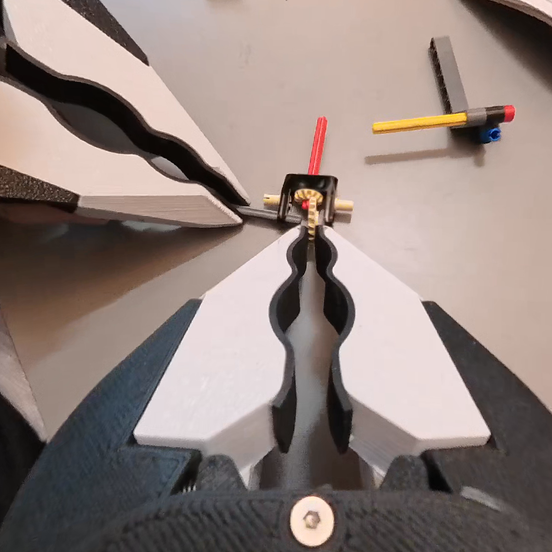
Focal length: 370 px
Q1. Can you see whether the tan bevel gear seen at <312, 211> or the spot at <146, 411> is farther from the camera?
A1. The tan bevel gear seen at <312, 211>.

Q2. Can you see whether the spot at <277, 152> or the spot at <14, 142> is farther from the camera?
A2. The spot at <277, 152>.

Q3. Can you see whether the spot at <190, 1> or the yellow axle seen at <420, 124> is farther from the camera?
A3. The spot at <190, 1>.

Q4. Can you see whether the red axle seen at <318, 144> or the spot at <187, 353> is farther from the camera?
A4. The red axle seen at <318, 144>.

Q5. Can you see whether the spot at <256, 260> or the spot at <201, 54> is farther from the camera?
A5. The spot at <201, 54>.

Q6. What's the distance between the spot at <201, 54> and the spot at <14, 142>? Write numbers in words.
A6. One hundred twenty-seven millimetres.

